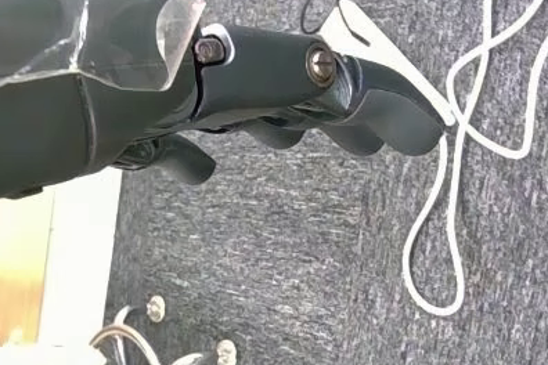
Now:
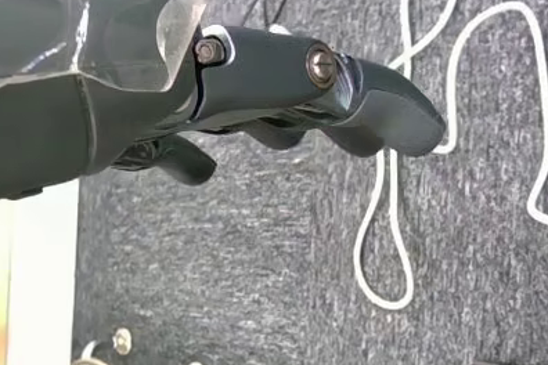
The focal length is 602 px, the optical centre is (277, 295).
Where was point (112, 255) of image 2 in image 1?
[153, 220]
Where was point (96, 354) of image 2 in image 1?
[128, 319]
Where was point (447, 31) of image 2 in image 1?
[533, 23]
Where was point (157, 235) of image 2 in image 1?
[200, 206]
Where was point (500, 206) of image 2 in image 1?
out of view
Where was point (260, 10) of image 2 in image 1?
out of view
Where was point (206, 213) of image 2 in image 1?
[253, 189]
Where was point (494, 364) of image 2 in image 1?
out of view
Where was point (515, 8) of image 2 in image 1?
out of view
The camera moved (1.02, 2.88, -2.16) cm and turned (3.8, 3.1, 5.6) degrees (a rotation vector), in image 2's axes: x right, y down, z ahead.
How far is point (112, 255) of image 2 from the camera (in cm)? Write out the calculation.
In image 1: (153, 220)
Lens distortion: small
Corrected for the turn = (153, 220) rotated by (-3.8, -3.1, -5.6) degrees = (115, 274)
Disparity in y = 274 - 255 = 19 px
Pixels from centre = 274 - 295 = -21 px
Depth = (focal length * move down - pixels from centre * move ahead) / disparity = (602 * 2.88 - (-21) * (-2.16)) / 19 = (1733.76 - 45.36) / 19 = 1688.4 / 19 = 88.9 cm
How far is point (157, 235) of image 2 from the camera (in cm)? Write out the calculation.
In image 1: (200, 206)
Lens distortion: small
Corrected for the turn = (200, 206) rotated by (-3.8, -3.1, -5.6) degrees = (161, 255)
Disparity in y = 255 - 235 = 20 px
Pixels from centre = 255 - 295 = -40 px
Depth = (focal length * move down - pixels from centre * move ahead) / disparity = (602 * 2.88 - (-40) * (-2.16)) / 20 = (1733.76 - 86.4) / 20 = 1647.36 / 20 = 82.4 cm
